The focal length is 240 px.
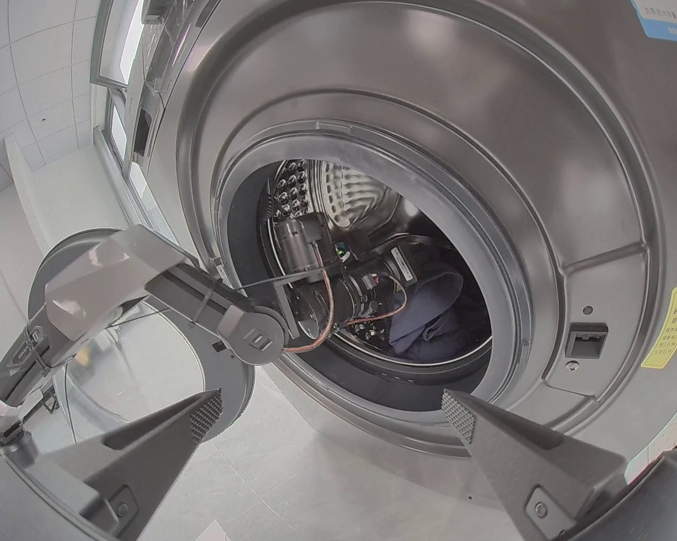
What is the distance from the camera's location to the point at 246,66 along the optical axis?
0.116m

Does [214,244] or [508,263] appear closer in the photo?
[508,263]

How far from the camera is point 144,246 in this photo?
18.4 centimetres

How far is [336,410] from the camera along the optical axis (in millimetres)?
355

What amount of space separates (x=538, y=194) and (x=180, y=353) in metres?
0.444

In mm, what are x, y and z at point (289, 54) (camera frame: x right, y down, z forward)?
(-25, -118, 100)

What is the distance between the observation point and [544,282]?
0.318ft

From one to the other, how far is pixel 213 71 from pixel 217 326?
0.212m

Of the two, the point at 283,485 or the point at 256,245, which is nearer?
the point at 256,245

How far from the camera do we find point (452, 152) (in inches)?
3.69

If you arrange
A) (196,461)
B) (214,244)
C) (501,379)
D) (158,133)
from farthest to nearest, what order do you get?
(196,461) > (214,244) > (158,133) > (501,379)

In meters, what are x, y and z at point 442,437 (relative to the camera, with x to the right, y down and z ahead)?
(0.125, 0.196, 0.234)

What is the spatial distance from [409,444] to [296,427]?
469mm

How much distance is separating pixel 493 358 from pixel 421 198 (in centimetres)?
11.3

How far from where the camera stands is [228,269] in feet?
0.993

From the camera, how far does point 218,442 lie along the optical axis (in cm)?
63.5

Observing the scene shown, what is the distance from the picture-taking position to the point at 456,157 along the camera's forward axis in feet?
0.309

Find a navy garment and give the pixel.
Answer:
(436, 314)
